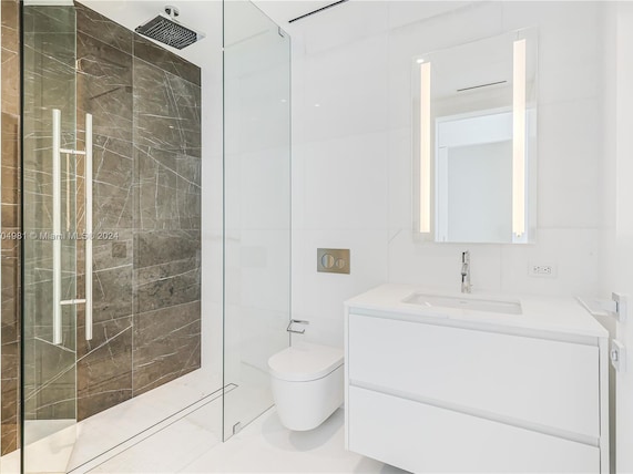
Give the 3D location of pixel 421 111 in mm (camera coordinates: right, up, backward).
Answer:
(605, 720, -1856)

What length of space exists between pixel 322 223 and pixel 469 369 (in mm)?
1268

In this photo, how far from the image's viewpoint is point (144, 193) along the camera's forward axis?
8.10 feet

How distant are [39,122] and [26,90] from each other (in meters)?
0.13

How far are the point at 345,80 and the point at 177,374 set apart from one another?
256 centimetres

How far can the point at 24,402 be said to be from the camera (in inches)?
54.3

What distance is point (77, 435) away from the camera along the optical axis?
197 cm

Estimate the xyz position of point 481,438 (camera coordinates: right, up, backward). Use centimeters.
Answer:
(64, -78, -125)

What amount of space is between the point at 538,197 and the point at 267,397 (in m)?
2.00

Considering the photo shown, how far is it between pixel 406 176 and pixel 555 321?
1.07 meters

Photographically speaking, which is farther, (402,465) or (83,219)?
(83,219)

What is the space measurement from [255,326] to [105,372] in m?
1.09

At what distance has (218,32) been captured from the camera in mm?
2405

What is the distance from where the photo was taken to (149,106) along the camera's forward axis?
2476 mm

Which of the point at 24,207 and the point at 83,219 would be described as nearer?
the point at 24,207

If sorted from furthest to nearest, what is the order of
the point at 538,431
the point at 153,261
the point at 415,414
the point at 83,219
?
the point at 153,261, the point at 83,219, the point at 415,414, the point at 538,431

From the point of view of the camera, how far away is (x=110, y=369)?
2282 mm

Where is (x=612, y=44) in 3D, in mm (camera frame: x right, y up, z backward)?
(1105, 718, -1177)

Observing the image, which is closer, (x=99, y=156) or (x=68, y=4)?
(x=68, y=4)

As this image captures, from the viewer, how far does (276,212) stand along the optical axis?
87.1 inches

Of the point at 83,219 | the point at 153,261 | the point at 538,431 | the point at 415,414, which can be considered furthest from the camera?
the point at 153,261

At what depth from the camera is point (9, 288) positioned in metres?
1.70

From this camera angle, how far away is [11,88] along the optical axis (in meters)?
1.70
